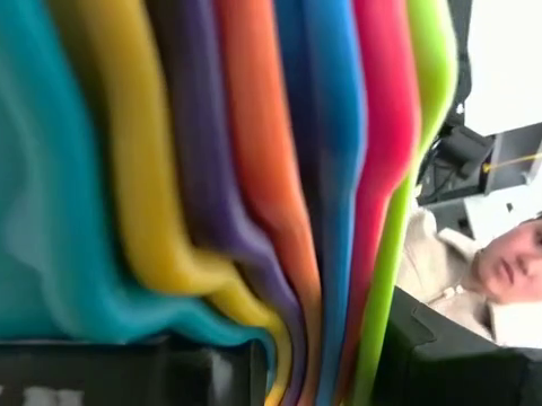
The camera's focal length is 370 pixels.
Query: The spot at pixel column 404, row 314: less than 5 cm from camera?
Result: no
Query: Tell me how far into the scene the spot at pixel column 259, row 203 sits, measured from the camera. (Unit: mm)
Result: 61 mm
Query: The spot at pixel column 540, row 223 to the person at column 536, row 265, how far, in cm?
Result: 6.6 cm
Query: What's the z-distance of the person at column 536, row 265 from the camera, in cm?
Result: 54.1 cm
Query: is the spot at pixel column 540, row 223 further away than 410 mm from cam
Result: yes
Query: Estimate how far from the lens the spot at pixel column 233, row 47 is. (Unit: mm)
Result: 56 mm
